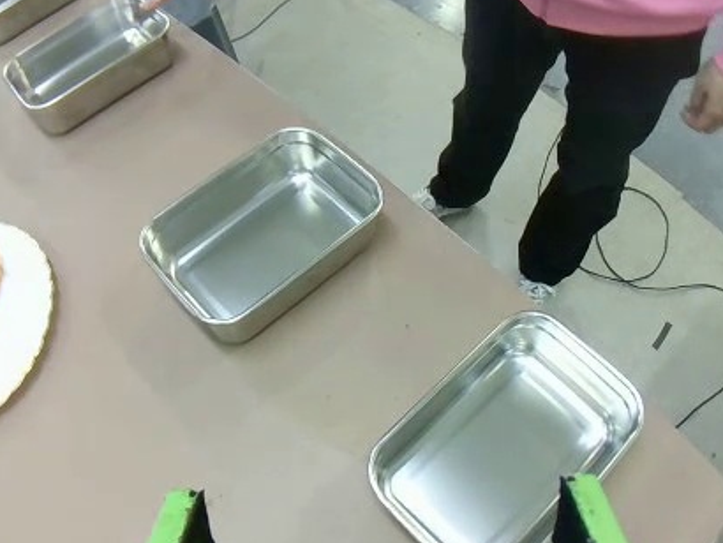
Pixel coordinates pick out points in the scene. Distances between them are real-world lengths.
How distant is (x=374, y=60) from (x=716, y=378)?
142.7 cm

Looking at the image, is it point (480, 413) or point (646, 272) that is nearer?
point (480, 413)

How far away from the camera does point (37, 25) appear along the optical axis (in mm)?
763

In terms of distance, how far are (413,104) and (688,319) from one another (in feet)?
3.380

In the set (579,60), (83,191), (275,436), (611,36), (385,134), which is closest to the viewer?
(275,436)

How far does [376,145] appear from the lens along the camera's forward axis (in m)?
1.850

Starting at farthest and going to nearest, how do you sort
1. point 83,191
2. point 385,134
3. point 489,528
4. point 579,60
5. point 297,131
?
point 385,134, point 579,60, point 83,191, point 297,131, point 489,528

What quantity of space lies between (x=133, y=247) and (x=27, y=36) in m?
0.435

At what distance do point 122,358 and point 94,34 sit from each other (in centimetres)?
43.5

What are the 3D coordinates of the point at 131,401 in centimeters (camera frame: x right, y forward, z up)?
(-18.7, 48.7, -10.3)

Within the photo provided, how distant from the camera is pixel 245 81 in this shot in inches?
26.56

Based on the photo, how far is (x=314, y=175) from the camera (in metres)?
0.582

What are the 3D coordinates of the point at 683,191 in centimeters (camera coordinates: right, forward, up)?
(96.0, 173.0, 25.4)

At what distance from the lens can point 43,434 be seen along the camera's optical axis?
471 millimetres

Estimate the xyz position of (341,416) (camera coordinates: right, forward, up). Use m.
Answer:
(-0.015, 0.479, -0.111)

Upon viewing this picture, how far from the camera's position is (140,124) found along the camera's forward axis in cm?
64.7

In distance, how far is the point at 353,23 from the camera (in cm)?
215.4

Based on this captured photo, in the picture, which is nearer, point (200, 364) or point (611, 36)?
point (200, 364)

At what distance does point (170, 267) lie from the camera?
0.537m

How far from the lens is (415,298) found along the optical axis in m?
0.532

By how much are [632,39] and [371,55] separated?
140.0cm

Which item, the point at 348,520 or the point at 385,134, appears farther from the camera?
the point at 385,134

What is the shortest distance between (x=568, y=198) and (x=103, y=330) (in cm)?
89.6
